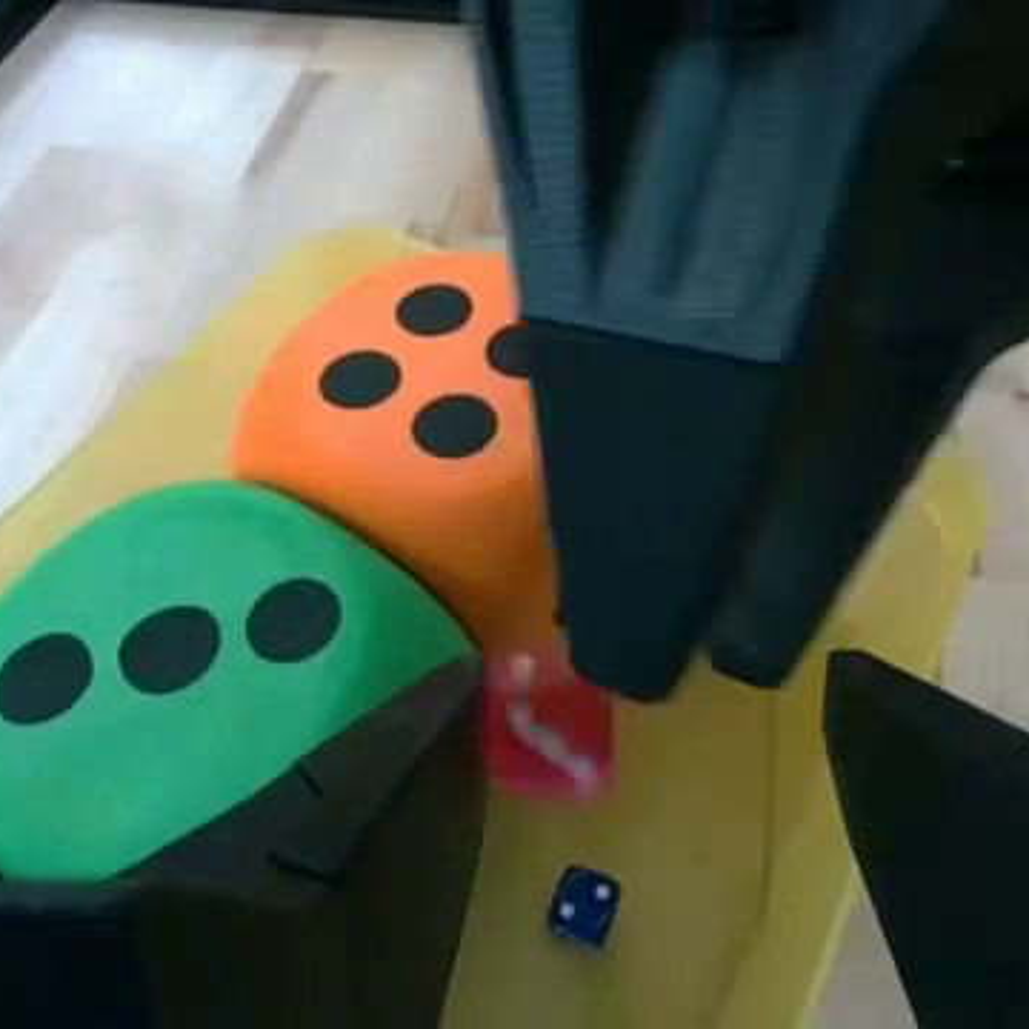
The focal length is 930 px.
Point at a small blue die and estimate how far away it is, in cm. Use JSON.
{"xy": [584, 904], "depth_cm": 20.5}
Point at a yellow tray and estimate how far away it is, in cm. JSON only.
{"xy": [718, 838], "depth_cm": 21.9}
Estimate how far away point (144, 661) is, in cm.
15.7
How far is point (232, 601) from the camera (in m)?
0.164
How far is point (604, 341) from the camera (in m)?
0.085
